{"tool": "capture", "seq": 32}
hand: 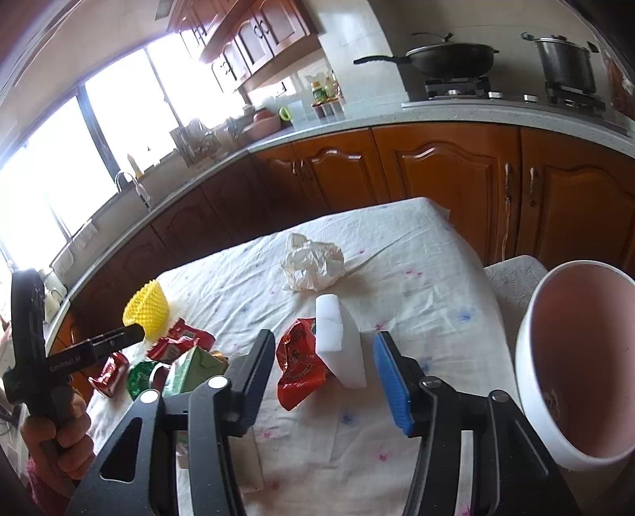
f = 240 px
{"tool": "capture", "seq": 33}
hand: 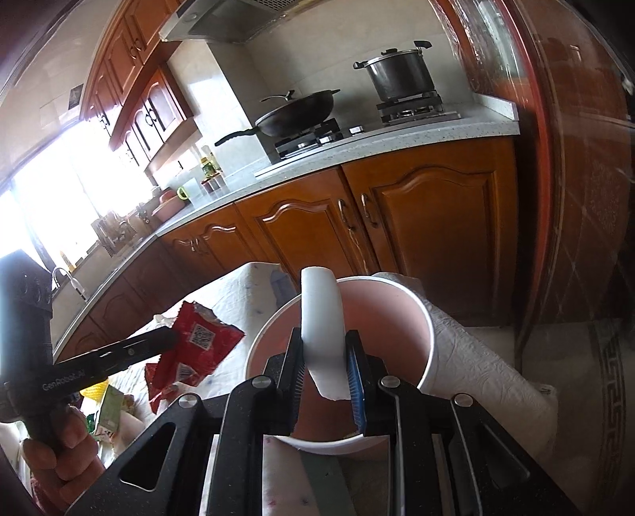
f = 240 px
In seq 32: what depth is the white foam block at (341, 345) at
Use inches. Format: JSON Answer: {"result_in": 6.3}
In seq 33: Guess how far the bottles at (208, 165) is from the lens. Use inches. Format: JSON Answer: {"result_in": 55.4}
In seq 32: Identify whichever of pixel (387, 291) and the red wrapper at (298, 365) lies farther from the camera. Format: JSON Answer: {"result": "pixel (387, 291)"}
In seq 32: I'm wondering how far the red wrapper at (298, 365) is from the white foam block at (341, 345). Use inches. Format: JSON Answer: {"result_in": 1.9}
